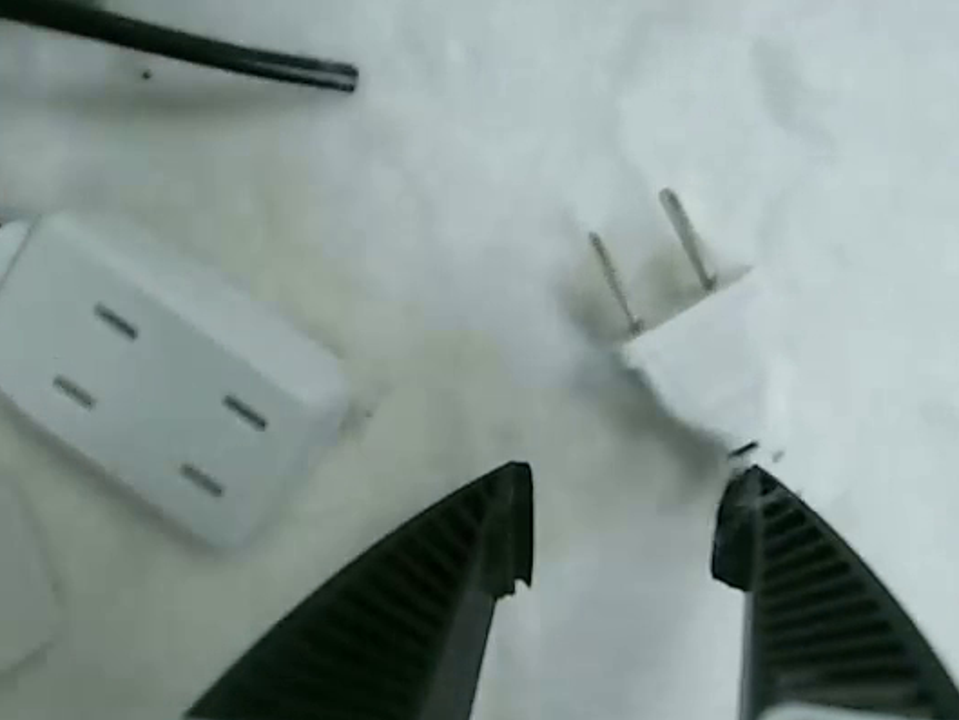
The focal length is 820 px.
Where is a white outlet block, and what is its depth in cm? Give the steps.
Pixel: (162, 379)
Edge pixels: (79, 458), (211, 271)
Span in the image = √((211 - 79)² + (458 - 271)²) = 229 px
Actual span ≈ 3.7 cm
Depth = focal length · actual span / span in the image = 820 · 3.7 / 229 = 13.2 cm
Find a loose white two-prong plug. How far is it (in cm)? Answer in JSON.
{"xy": [700, 338], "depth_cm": 13.0}
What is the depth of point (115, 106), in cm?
14.1
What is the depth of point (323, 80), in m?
0.136
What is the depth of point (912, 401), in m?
0.135
